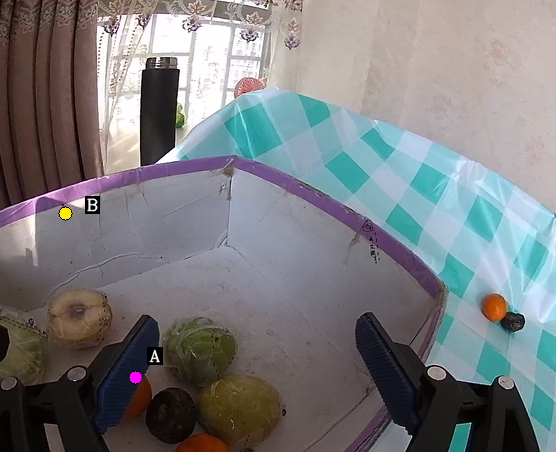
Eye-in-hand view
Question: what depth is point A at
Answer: Estimated at 3.0 in.

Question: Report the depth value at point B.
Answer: Point B sits about 7.6 in away.

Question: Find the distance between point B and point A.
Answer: Looks like 7.8 in.

